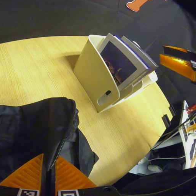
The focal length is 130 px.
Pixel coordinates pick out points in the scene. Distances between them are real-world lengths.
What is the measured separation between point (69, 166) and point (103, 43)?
38.9 centimetres

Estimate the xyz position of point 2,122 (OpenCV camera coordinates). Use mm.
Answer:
(-234, 68, 230)

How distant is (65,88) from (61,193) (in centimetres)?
40.4

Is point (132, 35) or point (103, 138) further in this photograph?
point (132, 35)

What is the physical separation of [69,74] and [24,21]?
32.8cm

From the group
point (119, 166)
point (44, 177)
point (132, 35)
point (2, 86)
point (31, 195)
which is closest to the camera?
point (31, 195)

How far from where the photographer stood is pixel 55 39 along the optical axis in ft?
1.88

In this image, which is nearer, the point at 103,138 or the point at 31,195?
the point at 31,195

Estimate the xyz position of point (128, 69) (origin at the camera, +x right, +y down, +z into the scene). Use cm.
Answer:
(9.4, -9.0, 34.5)

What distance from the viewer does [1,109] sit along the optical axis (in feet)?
0.81

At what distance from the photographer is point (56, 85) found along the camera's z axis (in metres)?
0.42

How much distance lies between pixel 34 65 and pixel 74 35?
1.287 ft

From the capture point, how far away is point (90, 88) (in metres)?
0.45

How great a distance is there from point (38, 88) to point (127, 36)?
0.78m

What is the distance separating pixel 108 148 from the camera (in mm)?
407

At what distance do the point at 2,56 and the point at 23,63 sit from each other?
0.364ft

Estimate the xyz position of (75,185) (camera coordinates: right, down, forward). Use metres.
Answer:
(-0.009, 0.078, 0.074)

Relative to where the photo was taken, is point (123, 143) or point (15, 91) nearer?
point (15, 91)

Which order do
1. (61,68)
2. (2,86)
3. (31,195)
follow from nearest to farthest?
(31,195) → (2,86) → (61,68)

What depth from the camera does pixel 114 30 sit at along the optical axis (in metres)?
0.75

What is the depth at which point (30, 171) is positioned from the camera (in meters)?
0.08

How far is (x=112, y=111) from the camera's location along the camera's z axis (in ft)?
1.63

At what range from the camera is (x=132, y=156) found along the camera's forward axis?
450mm
